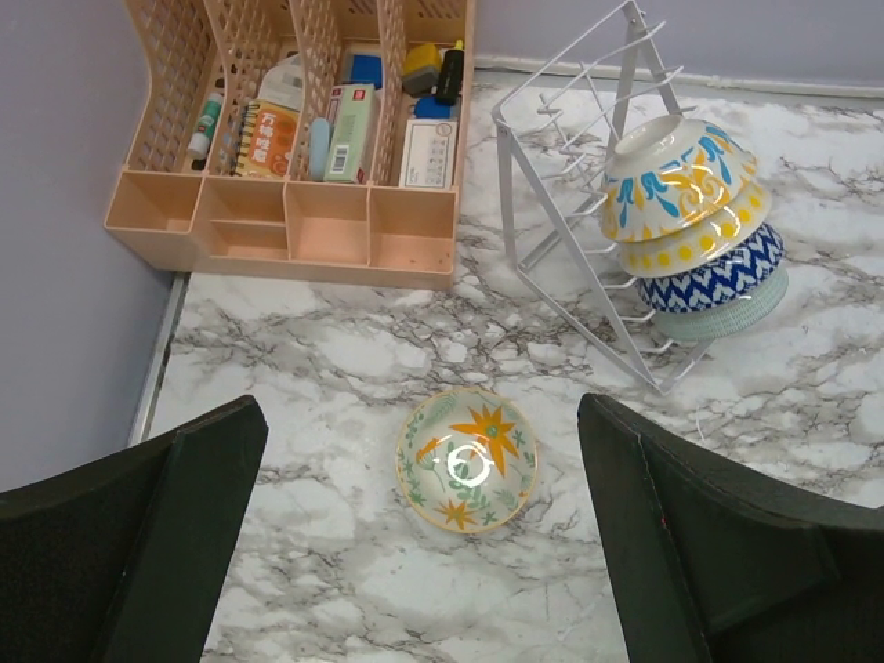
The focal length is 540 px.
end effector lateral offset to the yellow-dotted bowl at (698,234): right: 190mm
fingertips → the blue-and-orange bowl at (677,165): 314mm
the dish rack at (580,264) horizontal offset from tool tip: right: 121mm
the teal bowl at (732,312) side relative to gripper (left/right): right
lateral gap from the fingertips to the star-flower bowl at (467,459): right: 28mm
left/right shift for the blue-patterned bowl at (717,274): right: 213mm
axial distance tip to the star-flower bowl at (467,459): 154mm
